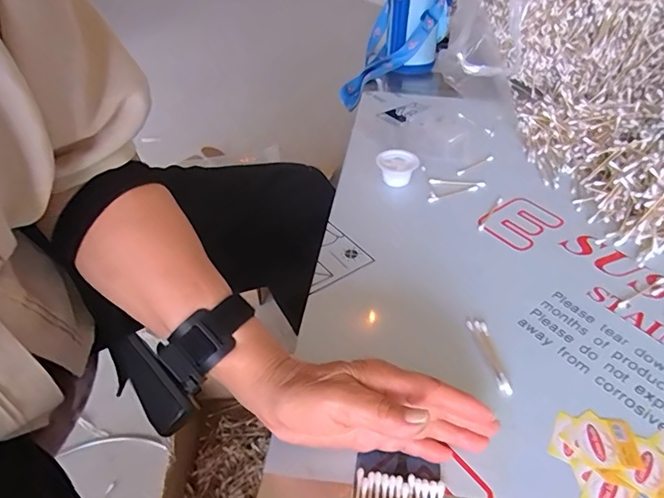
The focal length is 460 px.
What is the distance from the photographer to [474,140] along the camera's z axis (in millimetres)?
685

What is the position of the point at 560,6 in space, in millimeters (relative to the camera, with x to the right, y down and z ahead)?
(370, -393, 718)

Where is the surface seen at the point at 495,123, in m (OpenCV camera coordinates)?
(0.257, -0.197, 0.705)

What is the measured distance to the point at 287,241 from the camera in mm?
565

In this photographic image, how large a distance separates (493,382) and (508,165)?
14.21 inches

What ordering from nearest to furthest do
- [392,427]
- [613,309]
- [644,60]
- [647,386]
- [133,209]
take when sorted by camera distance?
[392,427], [133,209], [647,386], [613,309], [644,60]

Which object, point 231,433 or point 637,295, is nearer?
point 637,295

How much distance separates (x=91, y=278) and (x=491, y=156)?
0.519 m

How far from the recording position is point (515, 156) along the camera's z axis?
0.646 meters

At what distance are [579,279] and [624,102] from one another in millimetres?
314

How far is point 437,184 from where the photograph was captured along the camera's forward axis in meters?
0.592

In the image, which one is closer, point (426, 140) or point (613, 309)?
point (613, 309)

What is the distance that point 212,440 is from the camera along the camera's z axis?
2.568 ft

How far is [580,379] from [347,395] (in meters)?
0.225

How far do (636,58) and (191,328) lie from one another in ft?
2.513

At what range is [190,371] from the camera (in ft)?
1.070

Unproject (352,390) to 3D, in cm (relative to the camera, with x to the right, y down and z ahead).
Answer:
(1.3, 8.7, 28.3)

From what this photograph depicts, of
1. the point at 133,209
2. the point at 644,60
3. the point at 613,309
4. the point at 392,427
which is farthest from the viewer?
the point at 644,60

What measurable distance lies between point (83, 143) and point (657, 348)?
1.580ft

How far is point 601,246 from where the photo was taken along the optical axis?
50.0 centimetres

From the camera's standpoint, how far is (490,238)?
0.519m

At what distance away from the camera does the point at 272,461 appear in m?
0.334

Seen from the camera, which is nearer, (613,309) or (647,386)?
(647,386)
